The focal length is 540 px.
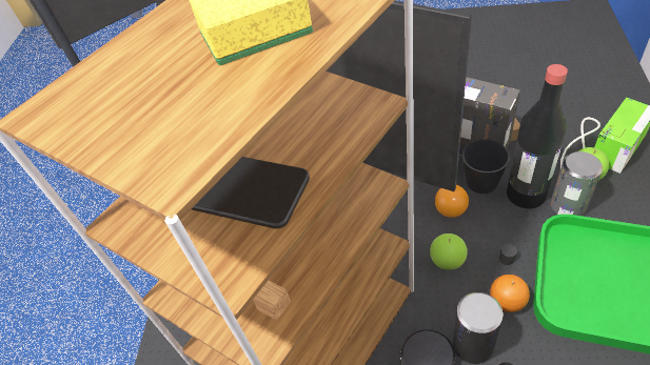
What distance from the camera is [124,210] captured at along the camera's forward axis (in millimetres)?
560

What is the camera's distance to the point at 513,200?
1.032 m

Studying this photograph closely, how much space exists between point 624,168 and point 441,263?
17.75 inches

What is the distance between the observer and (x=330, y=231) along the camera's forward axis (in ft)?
2.254

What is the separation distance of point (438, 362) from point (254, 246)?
0.450 metres

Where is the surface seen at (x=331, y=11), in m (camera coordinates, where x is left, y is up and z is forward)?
(-0.006, 0.153, 0.489)

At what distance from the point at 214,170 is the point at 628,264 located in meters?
0.827

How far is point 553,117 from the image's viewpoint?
869 mm

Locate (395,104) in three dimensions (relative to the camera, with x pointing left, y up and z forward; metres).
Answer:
(-0.080, 0.088, 0.613)

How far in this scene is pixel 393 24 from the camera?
732mm

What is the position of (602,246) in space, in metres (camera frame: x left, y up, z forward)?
(-0.500, -0.116, 0.947)

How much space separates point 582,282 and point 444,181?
0.978 feet

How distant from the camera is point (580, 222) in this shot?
0.972 meters

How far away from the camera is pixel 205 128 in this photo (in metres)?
0.406

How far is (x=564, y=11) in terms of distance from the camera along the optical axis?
4.681ft

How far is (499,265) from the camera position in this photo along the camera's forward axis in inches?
37.55
